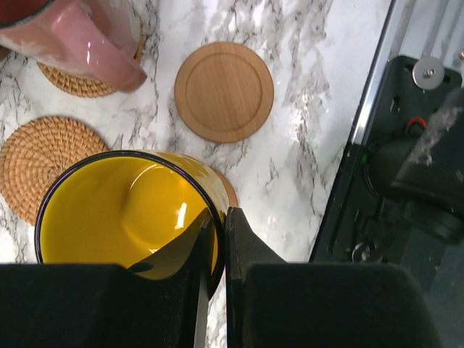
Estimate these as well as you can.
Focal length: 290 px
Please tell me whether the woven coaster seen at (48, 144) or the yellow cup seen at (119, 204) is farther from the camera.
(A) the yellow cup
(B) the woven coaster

(B)

